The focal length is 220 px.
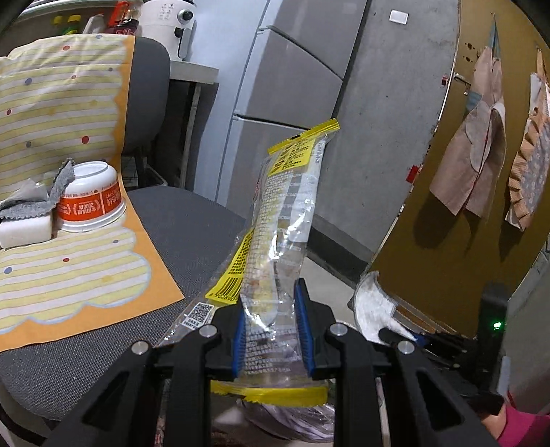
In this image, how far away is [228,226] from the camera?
1.108 ft

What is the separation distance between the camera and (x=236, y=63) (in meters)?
0.495

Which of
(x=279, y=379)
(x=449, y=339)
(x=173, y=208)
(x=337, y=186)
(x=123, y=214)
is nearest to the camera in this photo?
(x=279, y=379)

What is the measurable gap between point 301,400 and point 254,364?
0.025 m

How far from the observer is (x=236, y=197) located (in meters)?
0.669

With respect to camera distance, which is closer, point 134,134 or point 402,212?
point 134,134

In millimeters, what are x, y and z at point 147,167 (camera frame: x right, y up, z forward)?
(-473, 214, 721)

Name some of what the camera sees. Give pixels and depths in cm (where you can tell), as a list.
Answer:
- grey chair (186, 226): 31.4 cm
- white sponge (23, 226)
- white cloth (374, 309)

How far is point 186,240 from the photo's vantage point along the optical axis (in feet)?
0.942

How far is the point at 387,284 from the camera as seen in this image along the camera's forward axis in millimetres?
899

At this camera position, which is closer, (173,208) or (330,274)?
(173,208)

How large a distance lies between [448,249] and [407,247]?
0.184m

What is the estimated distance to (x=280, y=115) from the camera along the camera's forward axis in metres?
0.622

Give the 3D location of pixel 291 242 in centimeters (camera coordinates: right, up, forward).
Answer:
(0.9, -1.0, 11.8)

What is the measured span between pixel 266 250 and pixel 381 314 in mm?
208

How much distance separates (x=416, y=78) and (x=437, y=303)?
1.000m

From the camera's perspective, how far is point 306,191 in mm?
128

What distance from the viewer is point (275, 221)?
127 mm
